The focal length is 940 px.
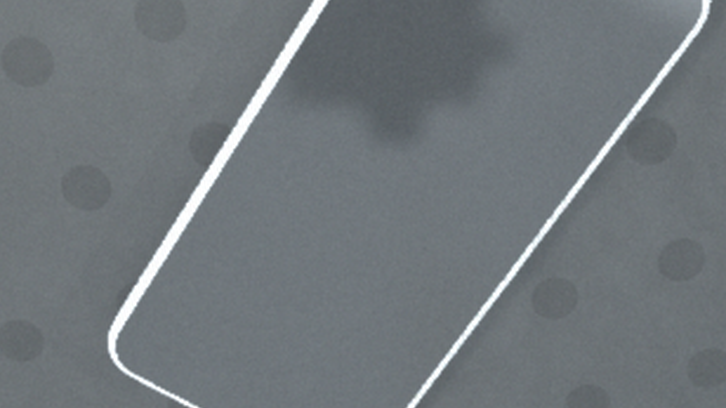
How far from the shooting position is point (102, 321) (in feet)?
0.785

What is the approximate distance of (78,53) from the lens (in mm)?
212

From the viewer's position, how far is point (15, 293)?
0.236m

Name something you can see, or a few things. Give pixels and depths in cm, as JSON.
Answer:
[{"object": "phone", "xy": [408, 149], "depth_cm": 21.3}]

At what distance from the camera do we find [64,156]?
0.222 meters

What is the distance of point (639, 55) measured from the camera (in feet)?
0.671

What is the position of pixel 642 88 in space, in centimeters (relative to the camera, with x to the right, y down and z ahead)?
(6.2, -2.6, 20.8)

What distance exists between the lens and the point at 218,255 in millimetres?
223

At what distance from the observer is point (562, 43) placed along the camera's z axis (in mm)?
203

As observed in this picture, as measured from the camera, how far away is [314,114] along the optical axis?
0.687 ft
